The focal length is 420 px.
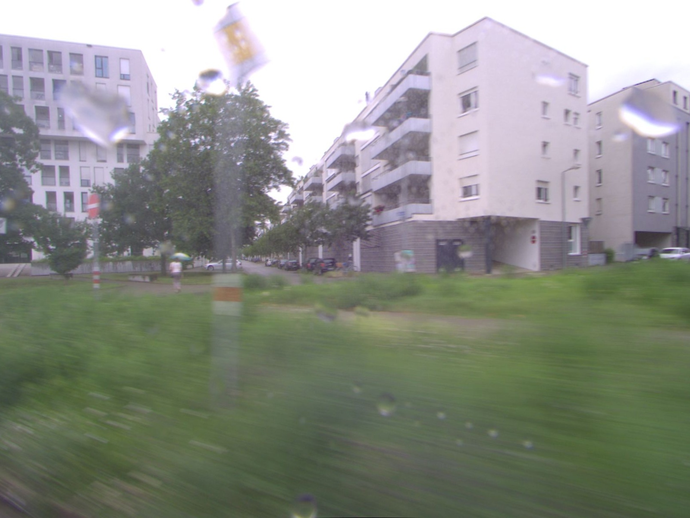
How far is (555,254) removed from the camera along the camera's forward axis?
30765 millimetres

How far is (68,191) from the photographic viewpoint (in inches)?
2052

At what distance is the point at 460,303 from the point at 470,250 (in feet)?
66.8

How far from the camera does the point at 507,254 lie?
3350cm

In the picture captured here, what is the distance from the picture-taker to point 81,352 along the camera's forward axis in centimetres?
425

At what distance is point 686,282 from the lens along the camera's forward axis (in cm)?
889

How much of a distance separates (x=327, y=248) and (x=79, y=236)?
1278 inches

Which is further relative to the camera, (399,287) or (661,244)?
(661,244)

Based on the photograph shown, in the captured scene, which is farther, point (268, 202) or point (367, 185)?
point (367, 185)

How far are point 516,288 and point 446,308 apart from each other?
133 inches

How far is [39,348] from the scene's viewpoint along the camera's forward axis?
4.20m

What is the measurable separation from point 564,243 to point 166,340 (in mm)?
32642

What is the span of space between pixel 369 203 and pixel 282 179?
25.8ft

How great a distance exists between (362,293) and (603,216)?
39390 mm

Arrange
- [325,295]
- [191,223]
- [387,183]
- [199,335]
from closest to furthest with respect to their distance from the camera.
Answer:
[199,335] → [325,295] → [387,183] → [191,223]

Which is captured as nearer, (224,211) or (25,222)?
(25,222)

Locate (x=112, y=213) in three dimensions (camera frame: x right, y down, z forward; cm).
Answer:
(-1900, -354, 3581)

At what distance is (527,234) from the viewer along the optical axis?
31.1 m

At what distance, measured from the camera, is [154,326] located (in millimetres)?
4894

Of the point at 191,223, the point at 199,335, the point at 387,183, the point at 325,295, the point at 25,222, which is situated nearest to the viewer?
the point at 199,335

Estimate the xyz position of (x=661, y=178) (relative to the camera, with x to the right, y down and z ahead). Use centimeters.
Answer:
(3210, -785, 4149)

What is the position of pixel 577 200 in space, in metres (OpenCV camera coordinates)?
(18.49, -4.50, 32.85)

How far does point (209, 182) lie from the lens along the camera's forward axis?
114 ft
